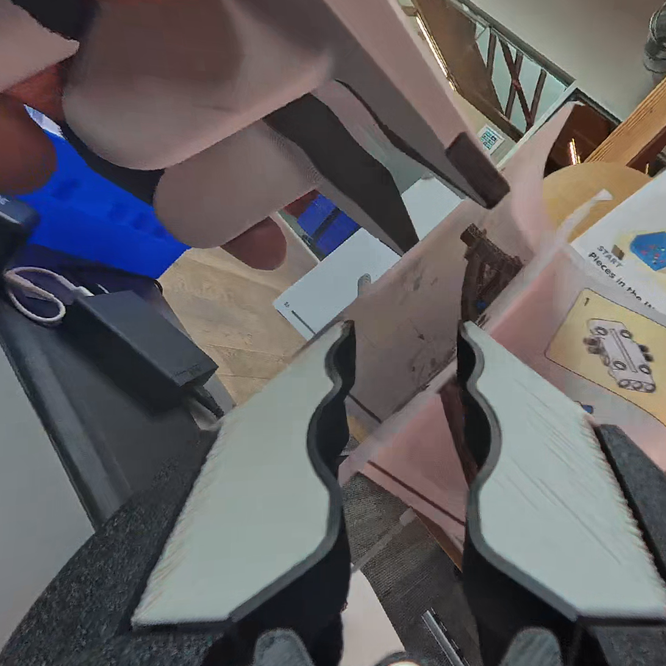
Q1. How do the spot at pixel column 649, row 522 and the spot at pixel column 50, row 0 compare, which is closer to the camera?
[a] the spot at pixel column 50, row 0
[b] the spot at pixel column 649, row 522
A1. [b]

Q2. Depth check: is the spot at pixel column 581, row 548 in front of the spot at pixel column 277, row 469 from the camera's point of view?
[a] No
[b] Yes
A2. [b]

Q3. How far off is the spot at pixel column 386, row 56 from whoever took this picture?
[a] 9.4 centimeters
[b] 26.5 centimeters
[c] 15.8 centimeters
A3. [a]

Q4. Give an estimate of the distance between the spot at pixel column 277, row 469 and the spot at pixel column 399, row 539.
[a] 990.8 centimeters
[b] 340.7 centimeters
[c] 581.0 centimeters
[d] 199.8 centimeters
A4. [d]

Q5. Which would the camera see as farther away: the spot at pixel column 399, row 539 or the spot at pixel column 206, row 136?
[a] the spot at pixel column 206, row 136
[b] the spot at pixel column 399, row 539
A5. [b]

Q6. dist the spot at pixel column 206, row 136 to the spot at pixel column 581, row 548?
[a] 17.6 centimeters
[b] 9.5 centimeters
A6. [b]

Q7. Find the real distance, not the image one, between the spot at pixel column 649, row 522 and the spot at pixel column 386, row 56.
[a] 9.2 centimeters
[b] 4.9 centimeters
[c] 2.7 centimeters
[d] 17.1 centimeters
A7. [a]

